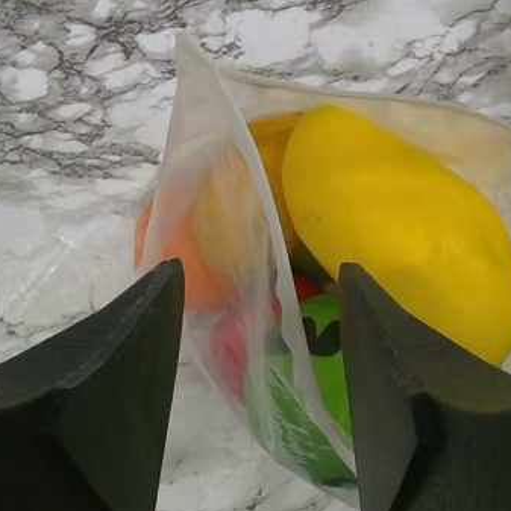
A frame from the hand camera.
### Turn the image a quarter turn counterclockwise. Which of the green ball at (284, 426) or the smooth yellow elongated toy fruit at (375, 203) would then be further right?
The green ball

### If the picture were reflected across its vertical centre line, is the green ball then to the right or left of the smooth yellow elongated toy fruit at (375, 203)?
Right

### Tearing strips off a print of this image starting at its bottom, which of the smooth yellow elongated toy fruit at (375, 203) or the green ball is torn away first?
The green ball

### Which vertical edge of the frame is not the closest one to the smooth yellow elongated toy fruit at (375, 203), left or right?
Left

